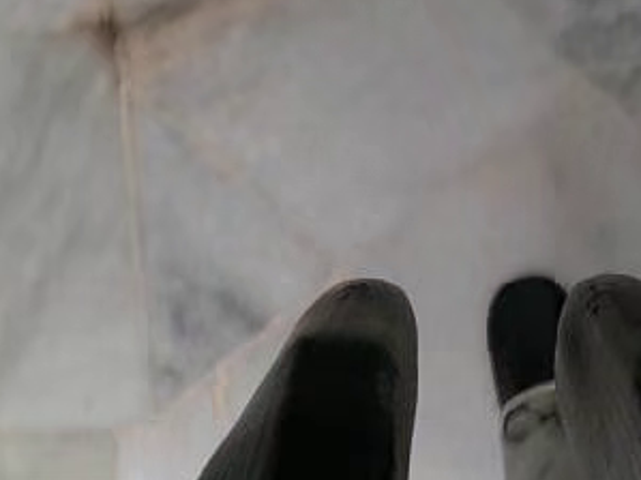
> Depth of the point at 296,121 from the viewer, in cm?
68.2 cm
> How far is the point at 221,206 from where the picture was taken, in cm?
69.4 cm
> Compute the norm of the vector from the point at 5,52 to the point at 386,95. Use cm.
31.6 cm
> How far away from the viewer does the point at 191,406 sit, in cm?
69.8 cm
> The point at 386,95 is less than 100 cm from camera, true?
yes
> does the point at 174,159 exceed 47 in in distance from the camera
no
